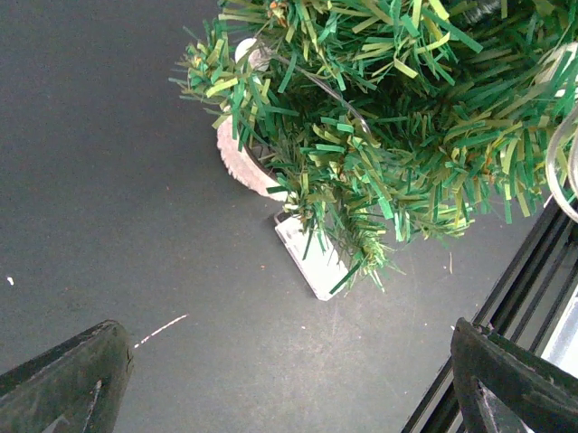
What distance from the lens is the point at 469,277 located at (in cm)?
38.7

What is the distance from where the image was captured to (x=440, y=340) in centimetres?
35.9

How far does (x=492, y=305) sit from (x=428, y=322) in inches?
3.84

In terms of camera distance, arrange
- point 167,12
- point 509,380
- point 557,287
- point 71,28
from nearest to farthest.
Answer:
1. point 509,380
2. point 71,28
3. point 167,12
4. point 557,287

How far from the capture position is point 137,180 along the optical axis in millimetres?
275

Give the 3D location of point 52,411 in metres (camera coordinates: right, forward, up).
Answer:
(-0.044, 0.066, -0.037)

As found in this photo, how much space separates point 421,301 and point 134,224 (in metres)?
0.28

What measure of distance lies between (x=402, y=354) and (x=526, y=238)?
23.6 cm

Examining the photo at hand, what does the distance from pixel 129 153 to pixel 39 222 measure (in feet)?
0.26

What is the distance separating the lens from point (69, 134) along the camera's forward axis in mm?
262

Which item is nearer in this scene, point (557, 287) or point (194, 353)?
point (194, 353)

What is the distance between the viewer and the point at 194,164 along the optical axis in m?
0.29

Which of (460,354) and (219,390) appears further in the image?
(219,390)

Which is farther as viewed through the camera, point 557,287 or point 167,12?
point 557,287

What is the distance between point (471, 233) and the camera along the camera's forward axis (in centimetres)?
39.9

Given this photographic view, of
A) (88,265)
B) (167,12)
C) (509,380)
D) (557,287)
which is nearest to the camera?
(509,380)

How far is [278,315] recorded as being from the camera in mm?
298

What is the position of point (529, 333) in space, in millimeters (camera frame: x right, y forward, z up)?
(279, 406, -135)

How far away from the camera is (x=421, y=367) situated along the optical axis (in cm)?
34.5

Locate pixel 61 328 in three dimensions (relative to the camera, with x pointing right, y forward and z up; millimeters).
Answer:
(-155, 240, -76)

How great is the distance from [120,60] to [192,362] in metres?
0.25

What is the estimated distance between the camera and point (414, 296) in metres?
0.35

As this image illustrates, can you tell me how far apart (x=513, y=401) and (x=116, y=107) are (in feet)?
0.99
